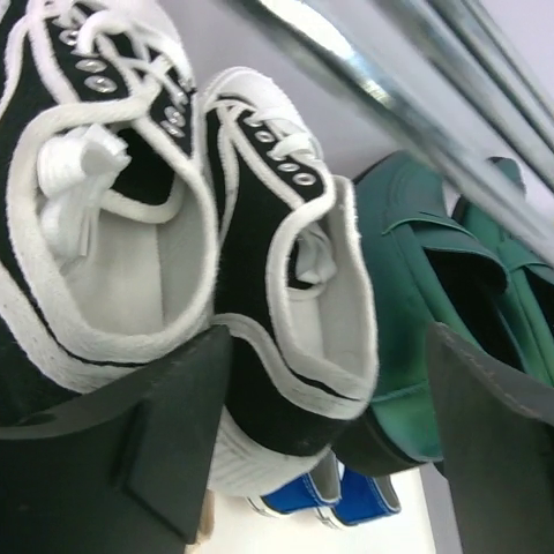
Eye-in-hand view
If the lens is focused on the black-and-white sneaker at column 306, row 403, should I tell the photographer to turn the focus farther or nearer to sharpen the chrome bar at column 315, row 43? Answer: nearer
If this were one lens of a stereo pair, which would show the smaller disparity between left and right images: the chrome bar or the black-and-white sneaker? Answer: the black-and-white sneaker
